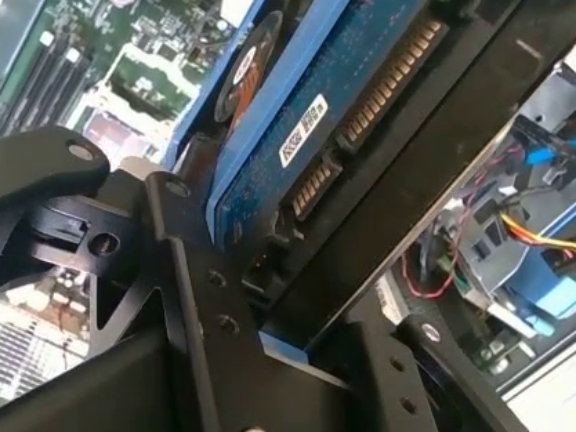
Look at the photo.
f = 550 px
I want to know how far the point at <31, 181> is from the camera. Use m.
The point at <31, 181> sits about 0.088m away.
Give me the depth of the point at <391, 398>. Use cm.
9.0cm from the camera.
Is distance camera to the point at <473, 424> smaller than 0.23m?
yes
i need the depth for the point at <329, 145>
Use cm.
The camera is 9.8cm from the point at <329, 145>.
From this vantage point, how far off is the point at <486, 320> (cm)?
It's 43.2cm away.
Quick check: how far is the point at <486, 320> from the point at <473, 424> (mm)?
That's roughly 351mm.
